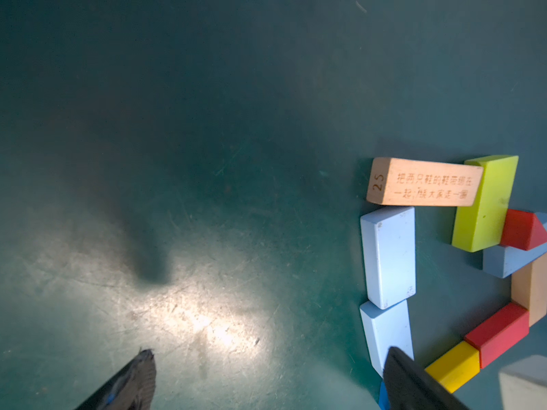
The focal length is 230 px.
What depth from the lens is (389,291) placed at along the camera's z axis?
0.488ft

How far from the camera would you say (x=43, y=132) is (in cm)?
9.0

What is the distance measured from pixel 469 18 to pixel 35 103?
0.22m

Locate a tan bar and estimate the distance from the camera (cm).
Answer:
[425,183], 13.5 cm

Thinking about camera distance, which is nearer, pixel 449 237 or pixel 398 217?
pixel 398 217

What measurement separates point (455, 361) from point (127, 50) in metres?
0.30

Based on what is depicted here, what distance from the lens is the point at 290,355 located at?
156 mm

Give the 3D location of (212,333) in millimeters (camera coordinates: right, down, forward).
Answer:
(-36, 72, 134)

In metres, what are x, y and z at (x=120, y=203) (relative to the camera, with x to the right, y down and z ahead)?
(-0.070, -0.001, 0.104)

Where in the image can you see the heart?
(531,284)

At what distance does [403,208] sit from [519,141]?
116 mm

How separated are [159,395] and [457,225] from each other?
22.5cm

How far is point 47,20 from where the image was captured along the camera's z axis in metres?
0.08

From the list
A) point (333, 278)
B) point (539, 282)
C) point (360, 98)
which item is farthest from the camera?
point (539, 282)

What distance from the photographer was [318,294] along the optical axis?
150 millimetres

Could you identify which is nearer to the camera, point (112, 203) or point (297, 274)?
point (112, 203)

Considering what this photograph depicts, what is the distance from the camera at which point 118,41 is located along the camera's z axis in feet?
0.30

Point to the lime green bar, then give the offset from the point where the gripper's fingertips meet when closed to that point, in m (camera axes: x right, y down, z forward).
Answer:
(485, 202), offset (0.141, -0.054, 0.059)

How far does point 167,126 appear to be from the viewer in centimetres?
10.2

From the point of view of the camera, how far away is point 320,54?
115 millimetres

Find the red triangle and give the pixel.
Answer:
(521, 230)
